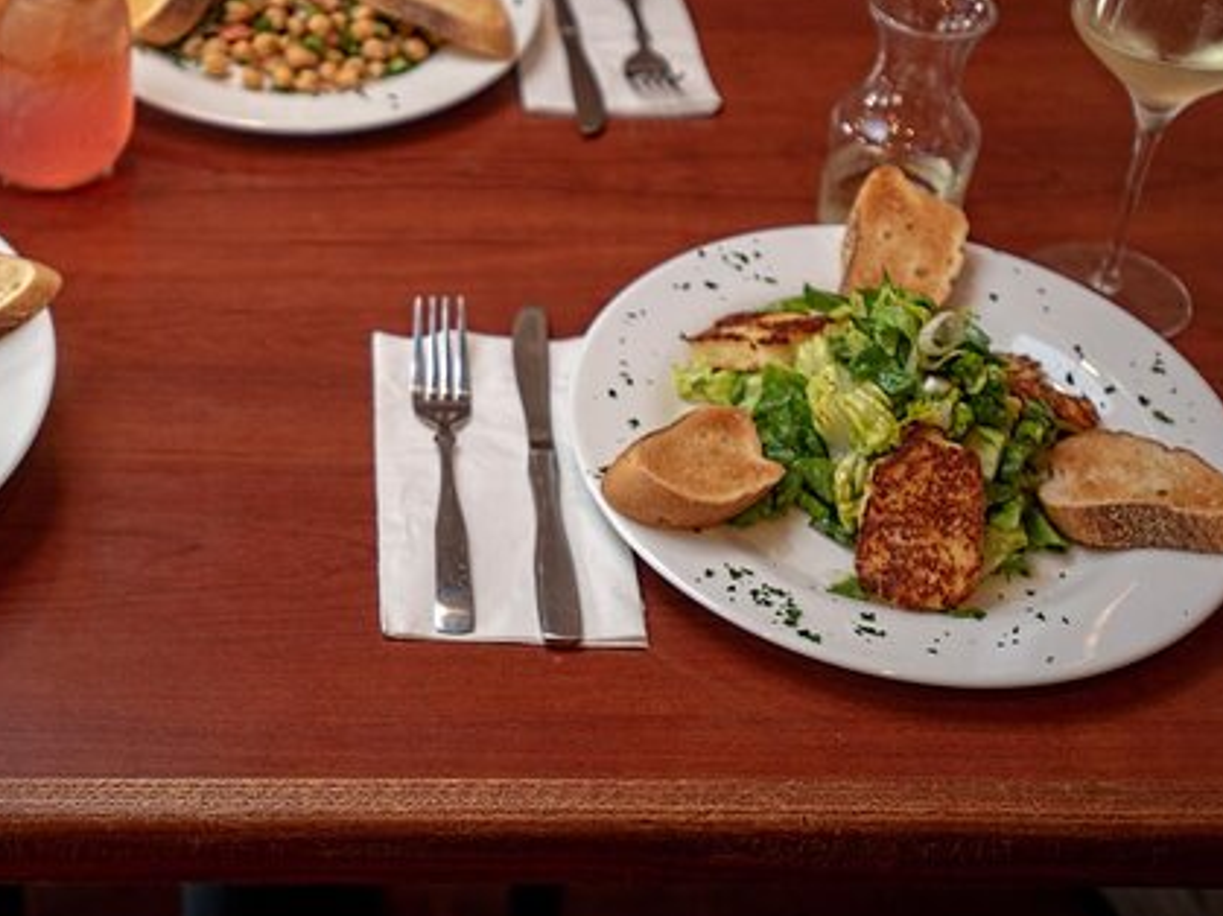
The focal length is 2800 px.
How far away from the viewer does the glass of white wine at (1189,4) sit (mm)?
About 1242 millimetres.
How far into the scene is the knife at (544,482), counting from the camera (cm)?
About 118.5 centimetres.
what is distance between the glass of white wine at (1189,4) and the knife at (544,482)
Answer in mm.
About 363 millimetres.
